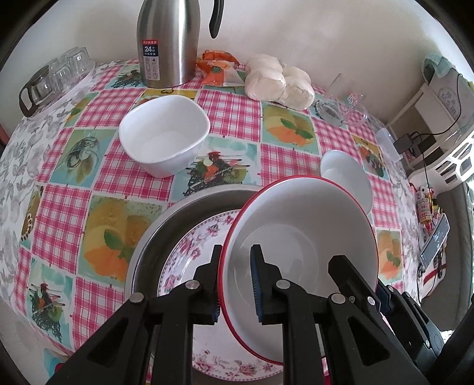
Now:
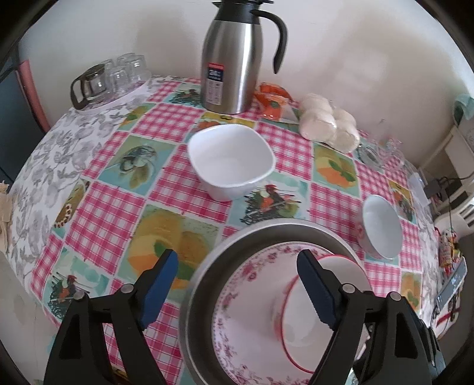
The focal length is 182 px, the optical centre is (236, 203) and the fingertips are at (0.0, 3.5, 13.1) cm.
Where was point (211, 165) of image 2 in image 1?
[145, 143]
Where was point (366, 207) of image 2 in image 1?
[325, 164]
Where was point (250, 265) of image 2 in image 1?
[188, 242]
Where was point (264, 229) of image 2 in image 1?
[198, 200]
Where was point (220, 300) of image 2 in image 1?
[160, 284]
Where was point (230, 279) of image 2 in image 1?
[167, 260]
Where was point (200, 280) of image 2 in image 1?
[138, 265]
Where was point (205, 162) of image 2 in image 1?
[139, 141]
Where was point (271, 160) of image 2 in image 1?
[204, 124]
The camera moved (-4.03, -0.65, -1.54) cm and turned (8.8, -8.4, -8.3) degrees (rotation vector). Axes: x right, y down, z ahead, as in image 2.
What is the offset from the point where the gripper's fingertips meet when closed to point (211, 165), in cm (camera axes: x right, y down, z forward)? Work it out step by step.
Match in image 1: (145, 143)
Lens distortion: too large to triangulate
Estimated depth ≈ 28.5 cm
Right of the camera = (x - centre x) * depth / focal length = (211 - 236) * 28.5 / 182 = -3.9 cm
Down from the camera = (y - centre y) * depth / focal length = (165 - 203) * 28.5 / 182 = -6.0 cm
Offset = (right, down, depth) - fingertips = (-3.9, -6.0, 28.5) - (0.0, 3.5, 13.1) = (-3.9, -9.5, 15.4) cm
Between the fingers? no
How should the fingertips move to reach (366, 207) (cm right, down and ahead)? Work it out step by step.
Match in image 1: (325, 164)
Lens distortion: too large to triangulate
Estimated depth ≈ 24.4 cm
Right of the camera ≈ 21.4 cm
Down from the camera ≈ 0.7 cm
Offset = (right, down, depth) - fingertips = (21.4, 0.7, 24.4) - (0.0, 3.5, 13.1) = (21.4, -2.8, 11.3) cm
Between the fingers? no
